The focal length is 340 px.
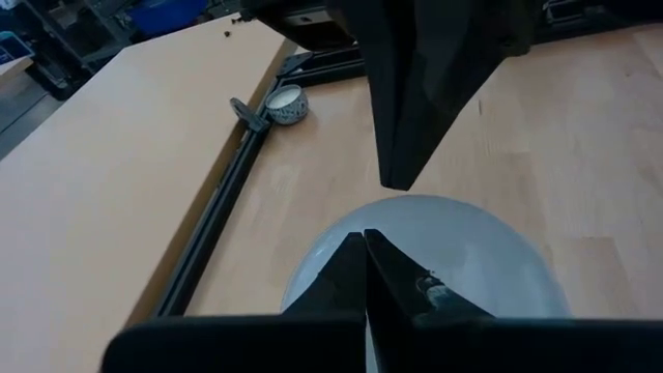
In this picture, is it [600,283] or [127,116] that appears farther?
[127,116]

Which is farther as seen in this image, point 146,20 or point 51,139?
point 146,20

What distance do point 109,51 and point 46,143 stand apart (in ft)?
8.52

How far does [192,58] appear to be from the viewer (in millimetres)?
818

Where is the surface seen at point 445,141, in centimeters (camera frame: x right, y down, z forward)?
(12.6, -5.4, 37.8)

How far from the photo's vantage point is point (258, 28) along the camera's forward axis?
0.80 meters

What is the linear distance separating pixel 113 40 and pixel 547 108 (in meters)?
3.43

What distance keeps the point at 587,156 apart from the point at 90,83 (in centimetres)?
117.8

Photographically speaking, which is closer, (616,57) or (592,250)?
(592,250)

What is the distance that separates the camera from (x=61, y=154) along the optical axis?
698 millimetres

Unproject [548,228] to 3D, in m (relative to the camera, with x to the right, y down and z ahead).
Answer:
(0.180, 0.033, 0.279)

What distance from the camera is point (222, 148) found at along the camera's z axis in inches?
20.19

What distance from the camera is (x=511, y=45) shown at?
13.5 centimetres

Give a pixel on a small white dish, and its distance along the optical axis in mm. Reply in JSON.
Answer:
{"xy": [284, 104], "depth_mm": 477}

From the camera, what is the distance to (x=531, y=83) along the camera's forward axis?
39.2 cm

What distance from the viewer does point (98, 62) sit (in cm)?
285.0

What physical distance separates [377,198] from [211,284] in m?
0.20

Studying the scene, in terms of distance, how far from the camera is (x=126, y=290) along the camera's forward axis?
38.6 cm
